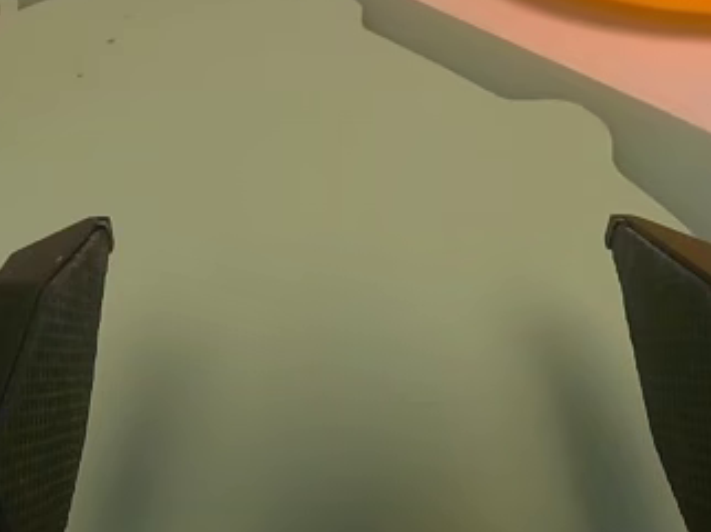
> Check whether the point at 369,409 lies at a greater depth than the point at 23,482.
yes
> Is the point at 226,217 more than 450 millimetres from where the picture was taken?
no
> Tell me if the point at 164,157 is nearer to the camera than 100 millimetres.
no
